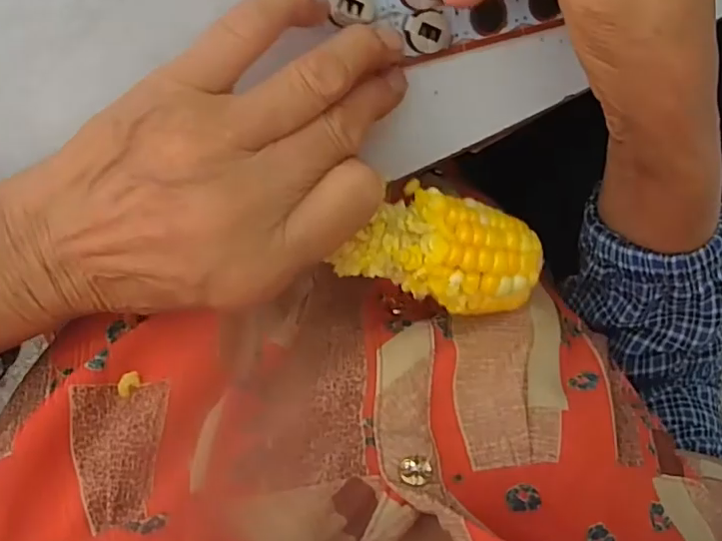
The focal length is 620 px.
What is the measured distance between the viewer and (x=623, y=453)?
22.9 centimetres

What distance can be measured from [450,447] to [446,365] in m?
0.037

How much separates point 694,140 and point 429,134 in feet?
0.375

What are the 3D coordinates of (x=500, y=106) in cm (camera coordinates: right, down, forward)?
(6.4, -7.0, 26.3)

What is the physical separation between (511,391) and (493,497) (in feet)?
0.155

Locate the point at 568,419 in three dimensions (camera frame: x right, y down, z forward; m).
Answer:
(0.085, 0.062, 0.235)

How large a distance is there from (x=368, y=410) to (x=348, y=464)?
0.026 m

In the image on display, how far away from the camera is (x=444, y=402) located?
9.70 inches

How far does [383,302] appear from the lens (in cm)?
28.4

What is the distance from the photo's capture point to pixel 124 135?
0.577ft

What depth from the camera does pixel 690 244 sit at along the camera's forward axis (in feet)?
0.824

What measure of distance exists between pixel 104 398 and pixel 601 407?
0.650ft

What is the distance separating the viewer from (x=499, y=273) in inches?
9.04

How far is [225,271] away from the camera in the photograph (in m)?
0.182

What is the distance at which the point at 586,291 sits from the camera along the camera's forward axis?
329 mm

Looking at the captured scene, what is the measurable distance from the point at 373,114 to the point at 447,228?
51 millimetres

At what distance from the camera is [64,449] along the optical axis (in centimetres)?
19.9

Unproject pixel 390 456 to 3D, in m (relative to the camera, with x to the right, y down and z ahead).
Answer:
(0.013, 0.069, 0.222)
